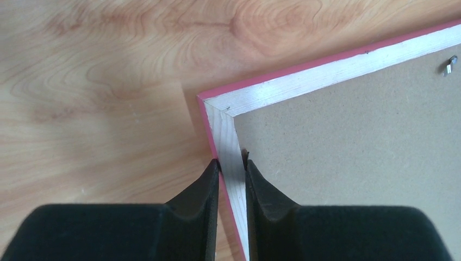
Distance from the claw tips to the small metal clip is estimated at 19.6 cm.
